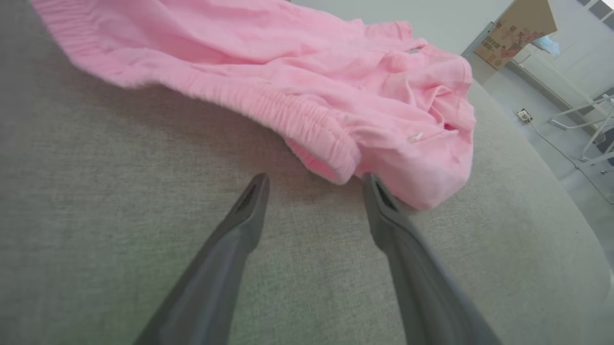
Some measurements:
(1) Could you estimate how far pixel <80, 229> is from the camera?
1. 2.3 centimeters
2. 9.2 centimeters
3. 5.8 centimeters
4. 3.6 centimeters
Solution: 2. 9.2 centimeters
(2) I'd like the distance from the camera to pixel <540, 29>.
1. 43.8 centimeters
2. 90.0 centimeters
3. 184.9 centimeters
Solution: 3. 184.9 centimeters
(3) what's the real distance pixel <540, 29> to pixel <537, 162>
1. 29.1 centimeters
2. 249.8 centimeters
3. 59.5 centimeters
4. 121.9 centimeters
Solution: 2. 249.8 centimeters
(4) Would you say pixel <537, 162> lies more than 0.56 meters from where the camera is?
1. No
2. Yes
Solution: 1. No
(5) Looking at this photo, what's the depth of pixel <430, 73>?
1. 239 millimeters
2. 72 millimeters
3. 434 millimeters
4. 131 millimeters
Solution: 1. 239 millimeters
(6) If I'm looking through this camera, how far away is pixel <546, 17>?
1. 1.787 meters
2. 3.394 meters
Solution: 1. 1.787 meters
